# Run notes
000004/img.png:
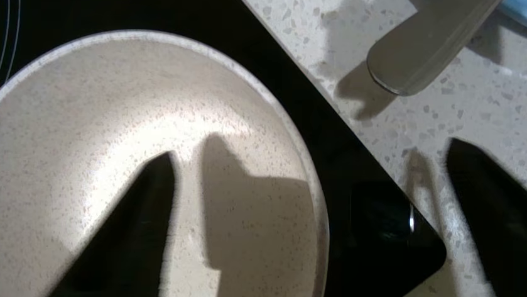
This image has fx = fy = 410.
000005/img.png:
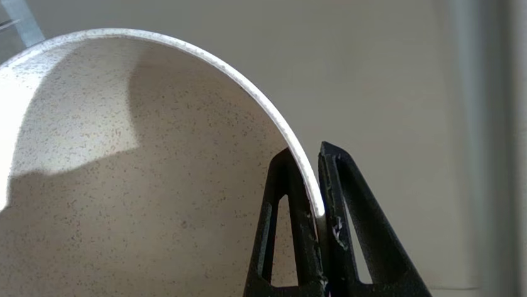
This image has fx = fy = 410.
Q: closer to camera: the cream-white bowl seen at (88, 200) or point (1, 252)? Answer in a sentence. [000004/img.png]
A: Depth-wise, of the cream-white bowl seen at (88, 200) and point (1, 252), the nearer is point (1, 252).
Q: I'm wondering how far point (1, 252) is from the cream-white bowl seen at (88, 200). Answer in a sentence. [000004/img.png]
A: Point (1, 252) lies at a distance from the cream-white bowl seen at (88, 200) of about 3.5 centimeters.
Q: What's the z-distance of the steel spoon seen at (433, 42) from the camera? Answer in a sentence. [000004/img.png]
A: The distance from the camera to the steel spoon seen at (433, 42) is 11.6 centimeters.
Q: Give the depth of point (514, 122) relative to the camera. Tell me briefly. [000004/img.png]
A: The camera sees point (514, 122) at a depth of 14.2 centimeters.
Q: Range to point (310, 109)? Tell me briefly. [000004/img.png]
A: The camera is separated from point (310, 109) by 15.9 centimeters.
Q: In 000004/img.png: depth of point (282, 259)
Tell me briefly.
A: The distance between the lens and point (282, 259) is 14.5 centimeters.
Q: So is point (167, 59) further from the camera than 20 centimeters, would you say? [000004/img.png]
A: No.
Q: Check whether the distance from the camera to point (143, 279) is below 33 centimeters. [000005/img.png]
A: Yes.
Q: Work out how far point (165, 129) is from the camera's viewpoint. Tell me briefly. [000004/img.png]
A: The depth of point (165, 129) is 16.2 centimeters.
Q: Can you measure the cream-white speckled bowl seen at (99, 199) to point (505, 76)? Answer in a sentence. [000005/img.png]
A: The actual distance between the cream-white speckled bowl seen at (99, 199) and point (505, 76) is close to 23.1 centimeters.
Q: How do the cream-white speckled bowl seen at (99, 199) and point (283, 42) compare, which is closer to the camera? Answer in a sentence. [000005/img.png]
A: Of point (283, 42) and the cream-white speckled bowl seen at (99, 199), the one nearer the lens is the cream-white speckled bowl seen at (99, 199).
